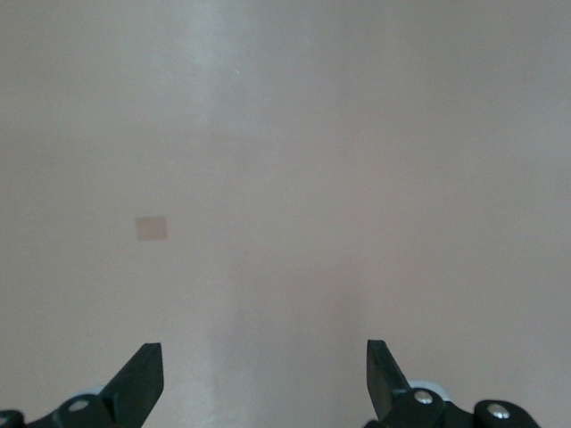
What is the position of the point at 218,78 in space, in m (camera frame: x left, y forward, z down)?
(0.070, 0.342, -0.138)

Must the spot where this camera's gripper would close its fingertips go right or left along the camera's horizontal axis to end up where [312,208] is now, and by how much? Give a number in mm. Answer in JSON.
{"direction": "right", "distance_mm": 35}

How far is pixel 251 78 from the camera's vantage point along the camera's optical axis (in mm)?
345

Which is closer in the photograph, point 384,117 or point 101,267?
point 101,267

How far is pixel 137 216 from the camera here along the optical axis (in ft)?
1.114

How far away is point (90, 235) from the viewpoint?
0.336m

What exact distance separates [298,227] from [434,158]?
165 millimetres

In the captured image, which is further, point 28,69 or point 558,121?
point 558,121

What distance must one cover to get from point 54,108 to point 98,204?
0.100 metres

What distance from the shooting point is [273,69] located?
0.347 metres

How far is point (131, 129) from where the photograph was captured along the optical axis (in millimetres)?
335

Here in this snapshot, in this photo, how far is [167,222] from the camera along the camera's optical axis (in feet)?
1.125

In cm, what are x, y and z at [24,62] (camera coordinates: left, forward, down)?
(24.8, 32.3, -14.6)

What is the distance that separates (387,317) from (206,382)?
7.92 inches

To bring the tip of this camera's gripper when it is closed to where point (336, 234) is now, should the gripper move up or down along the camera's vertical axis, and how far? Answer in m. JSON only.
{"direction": "up", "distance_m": 0.045}

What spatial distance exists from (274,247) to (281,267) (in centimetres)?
2.3

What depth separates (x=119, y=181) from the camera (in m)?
0.336

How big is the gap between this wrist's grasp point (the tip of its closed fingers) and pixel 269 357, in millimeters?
212

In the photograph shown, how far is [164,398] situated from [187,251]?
153mm

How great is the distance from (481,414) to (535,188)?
37.4 cm

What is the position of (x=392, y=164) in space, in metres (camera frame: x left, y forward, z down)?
(-0.109, 0.364, -0.056)

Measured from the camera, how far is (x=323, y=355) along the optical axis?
36.5 centimetres

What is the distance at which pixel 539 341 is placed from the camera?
15.37 inches

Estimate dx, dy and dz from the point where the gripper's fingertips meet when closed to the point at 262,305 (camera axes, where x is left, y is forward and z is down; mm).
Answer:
(16, 192, 28)

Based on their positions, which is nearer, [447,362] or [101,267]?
[101,267]
